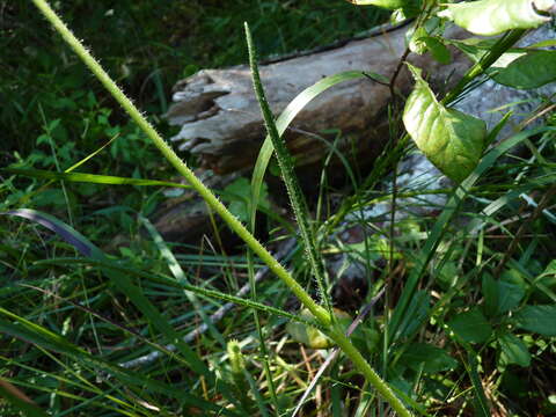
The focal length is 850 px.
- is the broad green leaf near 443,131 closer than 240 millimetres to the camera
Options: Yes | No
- No
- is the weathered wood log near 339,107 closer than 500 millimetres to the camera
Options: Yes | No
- No
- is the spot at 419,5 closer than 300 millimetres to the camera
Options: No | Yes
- No
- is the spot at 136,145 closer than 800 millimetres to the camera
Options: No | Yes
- No
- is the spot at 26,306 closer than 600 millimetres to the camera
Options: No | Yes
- No
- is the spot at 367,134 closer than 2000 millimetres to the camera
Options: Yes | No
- Yes
